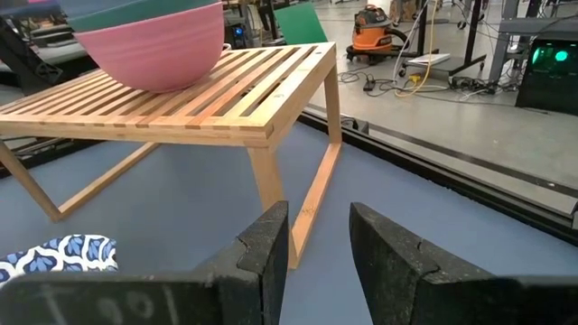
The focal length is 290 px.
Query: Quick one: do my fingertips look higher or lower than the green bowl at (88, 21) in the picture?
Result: lower
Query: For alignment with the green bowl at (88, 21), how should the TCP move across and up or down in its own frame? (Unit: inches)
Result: left 7.6 in, up 3.3 in
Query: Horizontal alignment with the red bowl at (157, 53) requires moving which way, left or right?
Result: left
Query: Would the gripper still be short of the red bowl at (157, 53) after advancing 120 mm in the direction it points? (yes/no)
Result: yes
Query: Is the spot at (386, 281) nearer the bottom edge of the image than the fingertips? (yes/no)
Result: yes
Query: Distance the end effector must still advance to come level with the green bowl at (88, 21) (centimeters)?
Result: 19.0 cm
